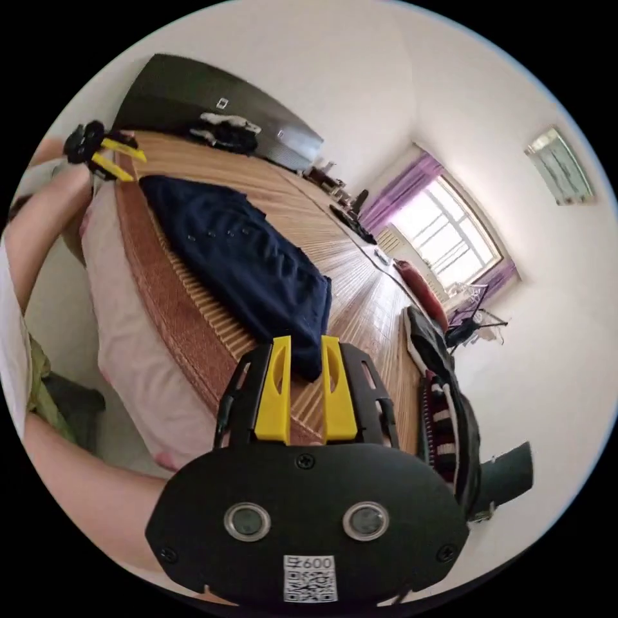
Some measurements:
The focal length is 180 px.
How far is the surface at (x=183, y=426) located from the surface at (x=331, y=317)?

409 mm

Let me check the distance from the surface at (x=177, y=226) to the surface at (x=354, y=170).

4192 mm

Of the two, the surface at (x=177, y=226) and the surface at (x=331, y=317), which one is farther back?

The surface at (x=331, y=317)

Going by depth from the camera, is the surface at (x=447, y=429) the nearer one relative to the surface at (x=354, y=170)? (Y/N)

Y

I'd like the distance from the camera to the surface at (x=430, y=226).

3947 mm

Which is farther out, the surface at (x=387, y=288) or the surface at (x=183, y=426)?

The surface at (x=387, y=288)

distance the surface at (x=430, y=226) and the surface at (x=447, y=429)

5400 mm

